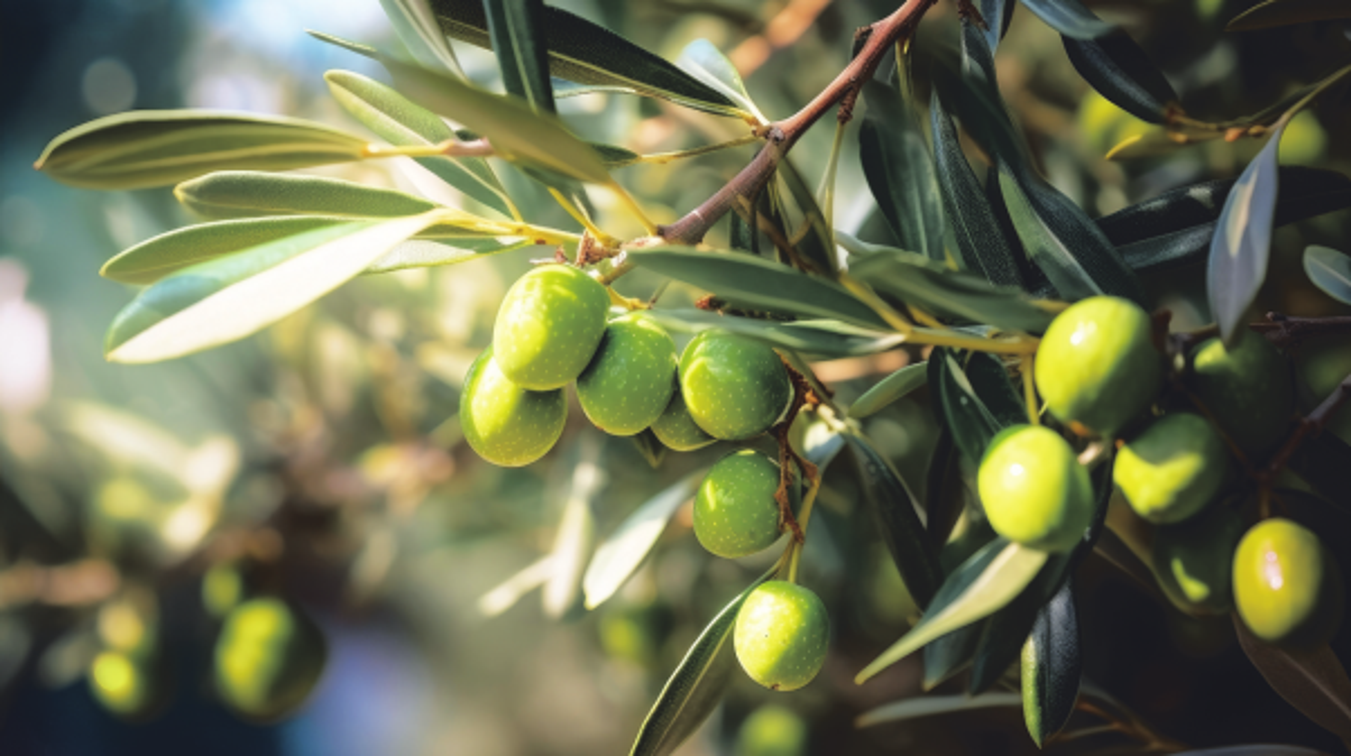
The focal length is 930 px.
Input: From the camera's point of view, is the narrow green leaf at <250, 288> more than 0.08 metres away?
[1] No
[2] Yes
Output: [2] Yes
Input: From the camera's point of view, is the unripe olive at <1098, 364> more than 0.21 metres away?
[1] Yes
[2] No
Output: [2] No
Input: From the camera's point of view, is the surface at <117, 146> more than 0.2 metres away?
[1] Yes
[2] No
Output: [2] No
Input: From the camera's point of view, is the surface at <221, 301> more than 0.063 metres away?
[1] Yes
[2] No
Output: [1] Yes
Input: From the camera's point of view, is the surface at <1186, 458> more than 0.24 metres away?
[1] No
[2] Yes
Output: [1] No
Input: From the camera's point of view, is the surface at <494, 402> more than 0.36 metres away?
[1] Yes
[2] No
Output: [2] No
